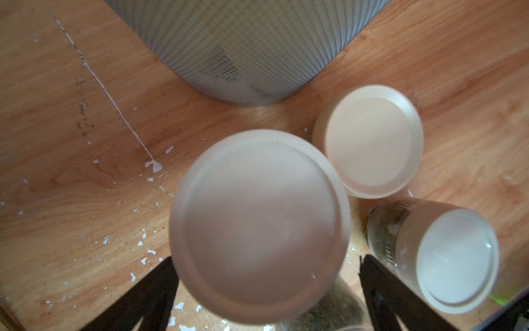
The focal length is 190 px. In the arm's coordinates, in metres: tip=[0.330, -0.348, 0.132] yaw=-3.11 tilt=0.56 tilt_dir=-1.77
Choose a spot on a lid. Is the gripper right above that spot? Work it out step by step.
Lid: pixel (373, 133)
Spot straight below the gripper: (253, 216)
Offset right in the picture ≈ 0.084 m
Offset up in the picture ≈ 0.072 m
Picture right, in the arm's axes = (cos(yaw), sin(yaw)) = (cos(-3.11), sin(-3.11)) = (-1.000, -0.032)
Picture up, in the arm's axes = (-sin(yaw), cos(yaw)) = (0.032, -1.000)
Move = offset right × picture right + offset up × picture up = 0.084 × (-1.000, -0.032) + 0.072 × (0.032, -1.000) = (-0.082, -0.075) m
Target = tip + move = (0.330, -0.348) + (-0.082, -0.075) = (0.248, -0.423) m
Length of the move = √((-0.082)² + (-0.075)²) = 0.111 m
Lined up (within 0.02 m)? 0.111 ≥ 0.02, so no
